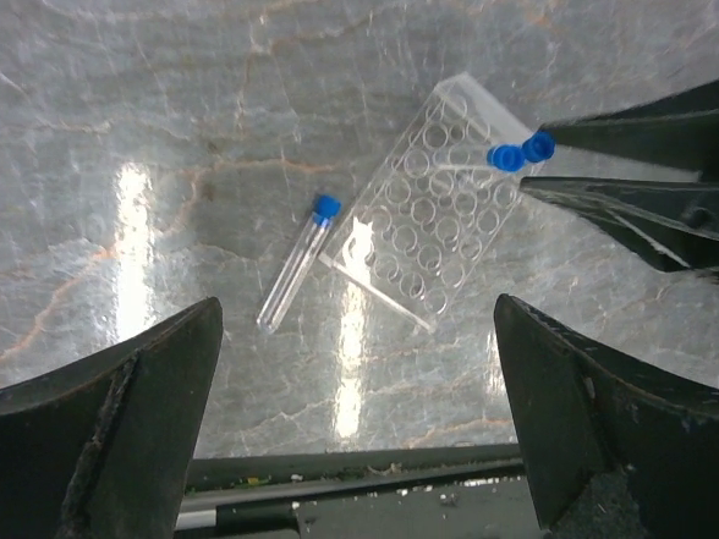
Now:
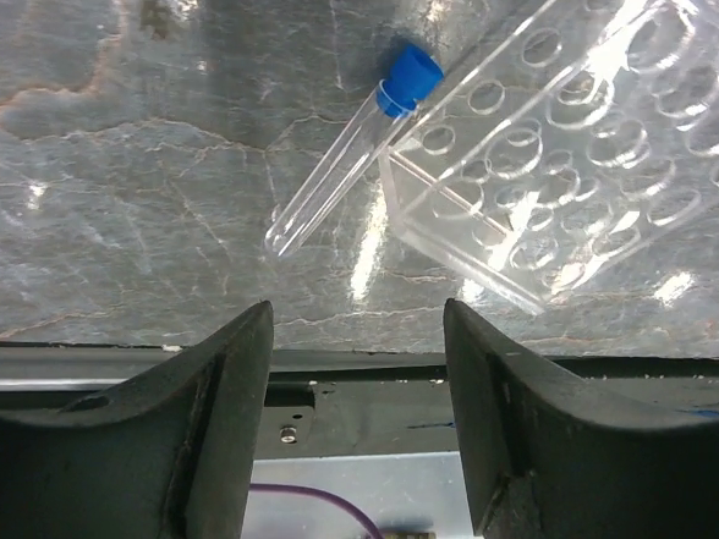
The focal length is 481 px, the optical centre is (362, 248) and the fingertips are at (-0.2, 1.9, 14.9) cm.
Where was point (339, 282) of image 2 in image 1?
[306, 368]
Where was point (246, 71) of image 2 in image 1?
[249, 215]
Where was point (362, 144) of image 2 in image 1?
[307, 247]
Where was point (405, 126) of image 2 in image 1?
[327, 236]
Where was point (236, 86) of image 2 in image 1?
[243, 223]
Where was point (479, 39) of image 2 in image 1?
[355, 192]
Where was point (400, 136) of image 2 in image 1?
[326, 243]
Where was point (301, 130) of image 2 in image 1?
[276, 246]
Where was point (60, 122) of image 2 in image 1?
[150, 250]
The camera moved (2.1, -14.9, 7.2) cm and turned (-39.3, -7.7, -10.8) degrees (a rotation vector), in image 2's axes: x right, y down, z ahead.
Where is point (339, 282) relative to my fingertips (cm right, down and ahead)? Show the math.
In image 1: (306, 368)
Lens distortion: small
Without the rotation = (306, 368) rotated by (39.3, 7.7, 10.8) degrees = (382, 15)
Parallax in y = 15 − 282 = -267 px
Pixels from centre = 15 − 248 = -233 px
Depth = (focal length × move down − pixels from centre × move ahead) ÷ parallax = (481 × (-14.9) − (-233) × 7.2) ÷ (-267) = (-7166.9 − (-1677.6)) ÷ (-267) = -5489.3 ÷ (-267) = 20.6 cm
Right of the camera = (x − centre x) × depth ÷ focal length = (339 − 362) × 20.6 ÷ 481 = -1.0 cm
Down from the camera = (y − centre y) × depth ÷ focal length = (282 − 248) × 20.6 ÷ 481 = 1.5 cm
Offset = (right, down, depth) − fingertips = (-1.0, 1.5, 20.6) − (-0.2, 1.9, 14.9) = (-0.8, -0.4, 5.7) cm
Between the fingers? no
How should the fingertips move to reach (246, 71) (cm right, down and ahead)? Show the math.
In image 1: (249, 215)
Lens distortion: small
Without the rotation = (249, 215) rotated by (39.3, 7.7, 10.8) degrees = (339, -221)
Parallax in y = -221 − 71 = -292 px
Pixels from centre = -221 − 248 = -469 px
Depth = (focal length × move down − pixels from centre × move ahead) ÷ parallax = (481 × (-14.9) − (-469) × 7.2) ÷ (-292) = (-7166.9 − (-3376.8)) ÷ (-292) = -3790.1 ÷ (-292) = 13.0 cm
Right of the camera = (x − centre x) × depth ÷ focal length = (246 − 362) × 13.0 ÷ 481 = -3.1 cm
Down from the camera = (y − centre y) × depth ÷ focal length = (71 − 248) × 13.0 ÷ 481 = -4.8 cm
Offset = (right, down, depth) − fingertips = (-3.1, -4.8, 13.0) − (-0.2, 1.9, 14.9) = (-2.9, -6.7, -1.9) cm
Between the fingers? no
